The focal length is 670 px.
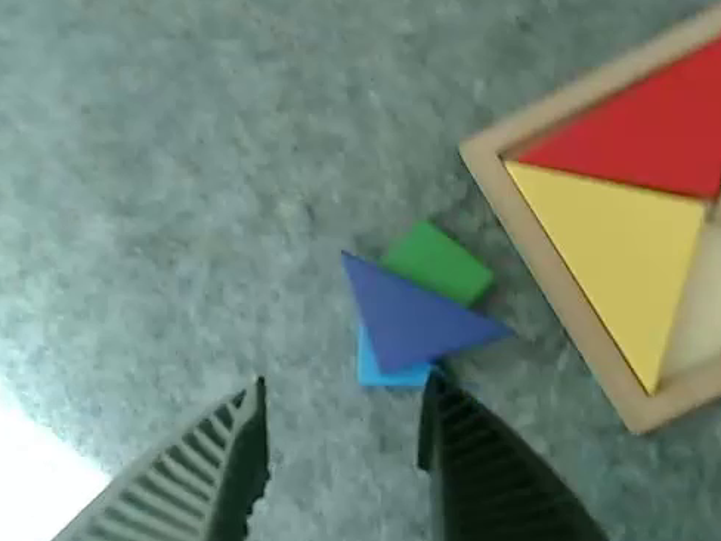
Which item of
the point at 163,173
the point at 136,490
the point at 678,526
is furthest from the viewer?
the point at 163,173

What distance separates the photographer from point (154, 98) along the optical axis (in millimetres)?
285

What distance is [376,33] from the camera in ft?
0.89

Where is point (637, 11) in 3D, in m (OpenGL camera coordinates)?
(0.099, 0.093, -0.252)

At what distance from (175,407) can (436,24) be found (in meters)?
0.18

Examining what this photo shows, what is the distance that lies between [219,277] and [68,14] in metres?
0.14

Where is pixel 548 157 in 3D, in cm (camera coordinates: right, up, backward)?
(6.6, 4.0, -24.2)

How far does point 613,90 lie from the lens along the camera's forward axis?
0.24 m

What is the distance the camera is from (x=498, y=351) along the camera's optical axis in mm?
242

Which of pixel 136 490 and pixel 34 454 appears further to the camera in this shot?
pixel 34 454

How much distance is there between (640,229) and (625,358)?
0.04m

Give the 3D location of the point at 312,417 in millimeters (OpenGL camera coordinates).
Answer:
(-18, -56, -251)

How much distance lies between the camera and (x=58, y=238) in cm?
28.3

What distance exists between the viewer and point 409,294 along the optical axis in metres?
0.23

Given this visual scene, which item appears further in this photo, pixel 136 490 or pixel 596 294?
pixel 596 294

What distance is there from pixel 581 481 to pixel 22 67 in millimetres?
288

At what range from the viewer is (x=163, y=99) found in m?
0.28

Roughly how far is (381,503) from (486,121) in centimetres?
14.6

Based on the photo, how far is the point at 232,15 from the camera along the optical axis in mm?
283

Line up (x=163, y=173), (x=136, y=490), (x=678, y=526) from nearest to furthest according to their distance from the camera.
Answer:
(x=136, y=490)
(x=678, y=526)
(x=163, y=173)

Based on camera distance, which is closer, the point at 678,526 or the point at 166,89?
the point at 678,526

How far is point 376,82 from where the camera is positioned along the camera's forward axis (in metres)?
0.27

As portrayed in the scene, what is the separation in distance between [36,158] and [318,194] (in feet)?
0.42
